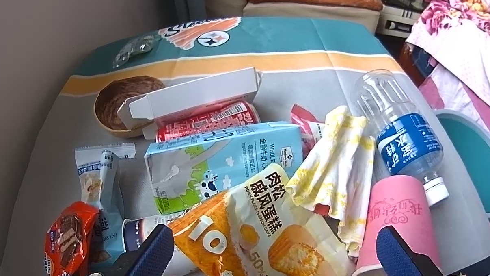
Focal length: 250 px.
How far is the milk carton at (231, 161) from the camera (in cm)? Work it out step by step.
True size ≈ 11.8 cm
Endpoints: (150, 183), (300, 143)
Size in pixels = √((300 - 150)² + (183 - 143)²) = 155 px
Depth = focal length × true size / size in pixels = 250 × 11.8 / 155 = 19.0 cm
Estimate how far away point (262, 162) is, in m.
0.191
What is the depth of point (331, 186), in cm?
17.4
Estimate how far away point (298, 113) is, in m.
0.236
